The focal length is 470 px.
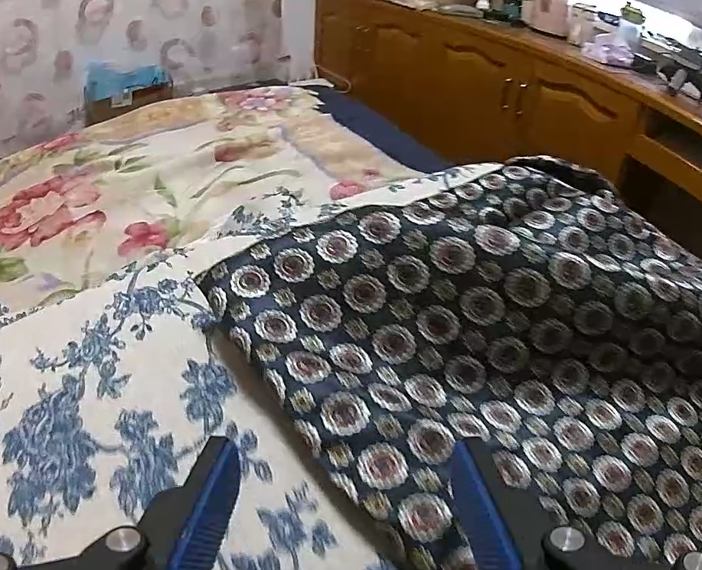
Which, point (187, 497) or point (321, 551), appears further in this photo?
point (321, 551)

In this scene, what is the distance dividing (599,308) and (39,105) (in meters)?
1.917

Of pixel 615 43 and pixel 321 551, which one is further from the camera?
pixel 615 43

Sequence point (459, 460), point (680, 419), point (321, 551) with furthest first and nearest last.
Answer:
point (680, 419) → point (321, 551) → point (459, 460)

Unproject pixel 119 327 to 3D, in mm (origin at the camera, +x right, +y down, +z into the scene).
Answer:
(-116, 20, 218)

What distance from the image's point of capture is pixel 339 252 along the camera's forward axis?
0.210 metres

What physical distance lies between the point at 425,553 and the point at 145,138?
1119 millimetres

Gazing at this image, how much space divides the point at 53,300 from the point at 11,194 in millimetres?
462

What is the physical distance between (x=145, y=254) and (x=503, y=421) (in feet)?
2.110

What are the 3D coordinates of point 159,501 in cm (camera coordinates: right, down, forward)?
(-3.9, 4.3, 8.2)

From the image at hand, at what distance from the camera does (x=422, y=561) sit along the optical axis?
5.32 inches

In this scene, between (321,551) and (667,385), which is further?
(667,385)

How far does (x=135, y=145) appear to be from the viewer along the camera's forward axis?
999 millimetres

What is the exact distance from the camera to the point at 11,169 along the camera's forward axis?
91.3 cm

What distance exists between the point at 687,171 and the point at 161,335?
118.3cm

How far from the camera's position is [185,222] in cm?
75.9

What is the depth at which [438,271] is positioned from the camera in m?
0.204

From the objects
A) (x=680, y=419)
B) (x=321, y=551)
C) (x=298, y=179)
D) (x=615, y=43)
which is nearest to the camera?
(x=321, y=551)

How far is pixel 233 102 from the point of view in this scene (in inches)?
47.75

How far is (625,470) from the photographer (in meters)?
0.157

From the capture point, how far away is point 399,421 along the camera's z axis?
17.0 cm

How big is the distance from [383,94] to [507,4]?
0.609m

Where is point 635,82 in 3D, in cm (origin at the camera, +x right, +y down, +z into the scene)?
(73.9, -54.8, 99.1)
